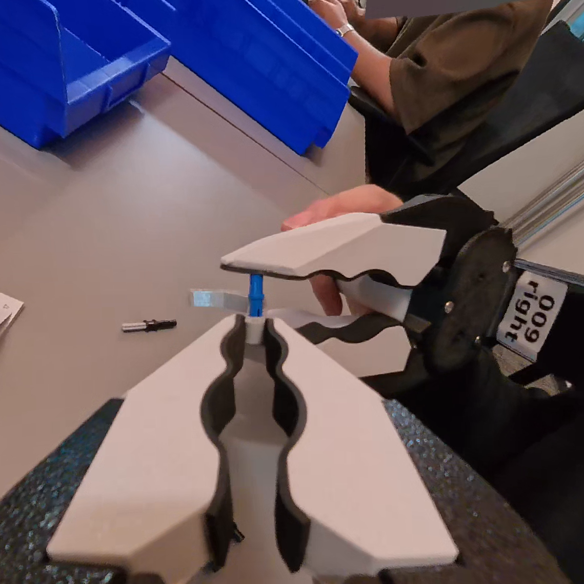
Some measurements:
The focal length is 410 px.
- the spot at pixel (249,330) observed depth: 142mm
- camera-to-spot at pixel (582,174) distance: 3628mm
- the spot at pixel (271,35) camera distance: 547mm
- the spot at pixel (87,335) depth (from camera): 249mm
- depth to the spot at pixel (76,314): 253mm
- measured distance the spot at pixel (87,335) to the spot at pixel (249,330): 157mm
